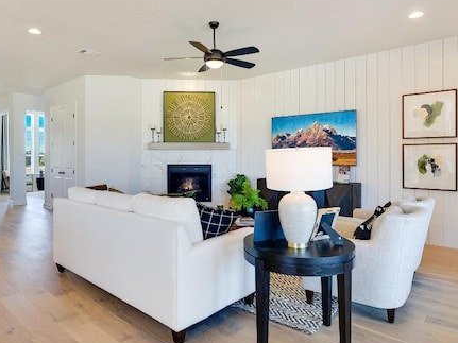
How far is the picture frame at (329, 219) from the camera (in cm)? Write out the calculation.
Edges: (339, 207), (312, 238)
Actual size ≈ 27.1 cm
Apparent size = √((339 − 312)² + (238 − 207)²) = 41 px
Focal length ≈ 340 px
Depth = focal length × actual size ÷ apparent size = 340 × 27.1 ÷ 41 = 224.7 cm
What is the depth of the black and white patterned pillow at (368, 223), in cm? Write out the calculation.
Edges: (388, 201), (364, 240)
Actual size ≈ 36.5 cm
Apparent size = √((388 − 364)² + (240 − 201)²) = 46 px
Depth = focal length × actual size ÷ apparent size = 340 × 36.5 ÷ 46 = 269.8 cm
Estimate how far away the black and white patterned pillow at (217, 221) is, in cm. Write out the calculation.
Edges: (199, 215), (238, 215)
Actual size ≈ 28.6 cm
Apparent size = 238 − 199 = 39 px
Depth = focal length × actual size ÷ apparent size = 340 × 28.6 ÷ 39 = 249.3 cm
